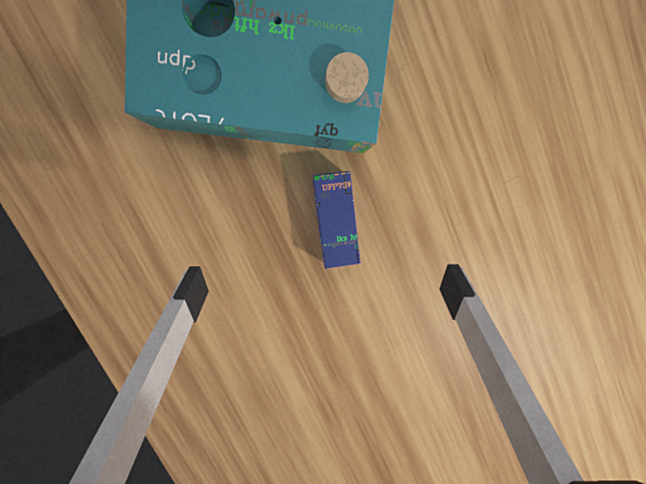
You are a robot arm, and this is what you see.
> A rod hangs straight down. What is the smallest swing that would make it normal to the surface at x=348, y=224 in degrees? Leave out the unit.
0
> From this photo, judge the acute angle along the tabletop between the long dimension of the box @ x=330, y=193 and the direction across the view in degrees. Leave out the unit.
83
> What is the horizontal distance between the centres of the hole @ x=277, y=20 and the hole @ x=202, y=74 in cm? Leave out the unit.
5.0
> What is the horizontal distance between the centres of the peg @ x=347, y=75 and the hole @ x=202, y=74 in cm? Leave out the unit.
7.9
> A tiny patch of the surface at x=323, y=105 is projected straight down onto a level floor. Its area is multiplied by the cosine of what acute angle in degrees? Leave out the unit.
0
